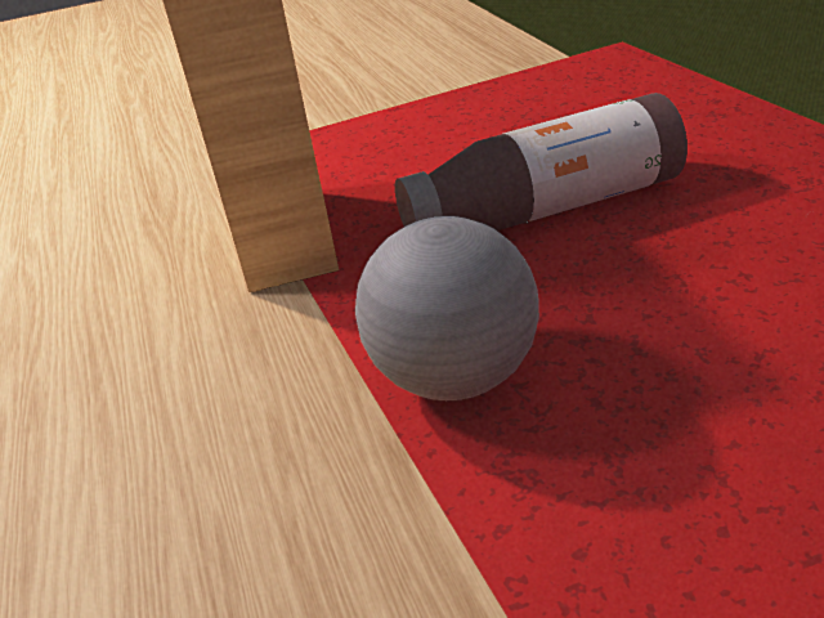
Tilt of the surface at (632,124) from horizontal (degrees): 35
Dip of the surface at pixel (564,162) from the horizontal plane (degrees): 59
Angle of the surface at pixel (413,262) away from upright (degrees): 64
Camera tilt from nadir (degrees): 54
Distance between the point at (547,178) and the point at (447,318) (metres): 0.140
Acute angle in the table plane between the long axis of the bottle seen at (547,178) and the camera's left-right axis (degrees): 20
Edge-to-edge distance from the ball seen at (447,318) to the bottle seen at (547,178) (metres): 0.053
